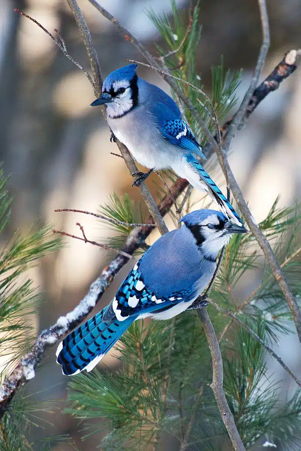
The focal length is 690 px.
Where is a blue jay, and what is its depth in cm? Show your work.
Location: (154, 286)
Endpoints: (63, 368), (228, 220)
Span in pixels = sqrt((228 - 63)^2 + (368 - 220)^2) = 222 px
Physical span ≈ 25.0 cm
Distance = focal length * physical span / span in pixels = 690 * 25.0 / 222 = 77.7 cm
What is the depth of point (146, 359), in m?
0.927
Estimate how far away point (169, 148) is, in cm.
93.1
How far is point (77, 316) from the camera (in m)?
0.896
